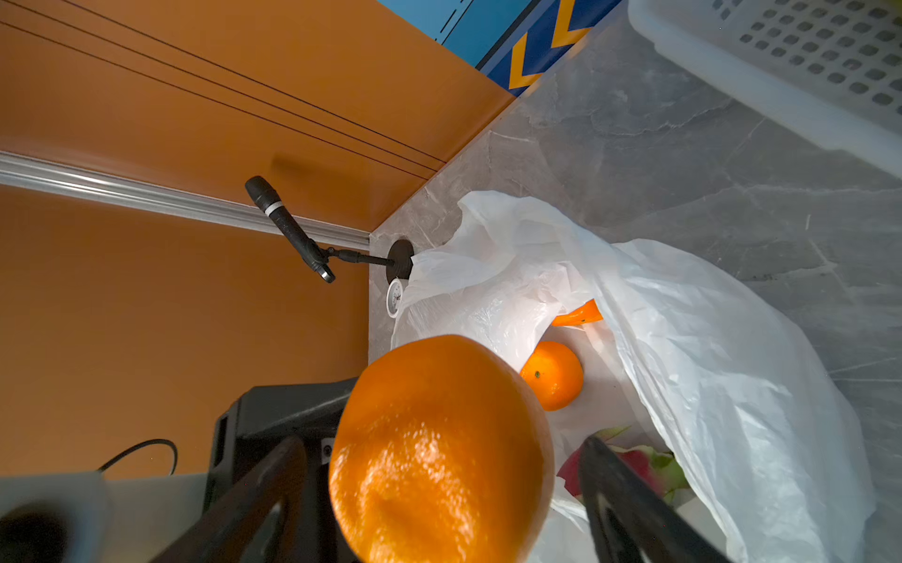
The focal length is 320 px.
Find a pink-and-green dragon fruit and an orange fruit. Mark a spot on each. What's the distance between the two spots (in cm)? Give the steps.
Pink-and-green dragon fruit: at (659, 470), depth ≈ 26.2 cm
Orange fruit: at (443, 464), depth ≈ 8.0 cm
Difference across the image ≈ 21.2 cm
Depth difference = 26.2 - 8.0 = 18.2 cm
Distance = √(difference across the image² + depth difference²) = √(21.2² + 18.2²) = 27.9 cm
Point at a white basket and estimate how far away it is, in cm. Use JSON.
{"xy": [806, 59], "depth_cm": 25.0}
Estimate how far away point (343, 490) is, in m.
0.09
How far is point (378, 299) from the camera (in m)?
0.86
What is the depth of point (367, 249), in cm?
100.6
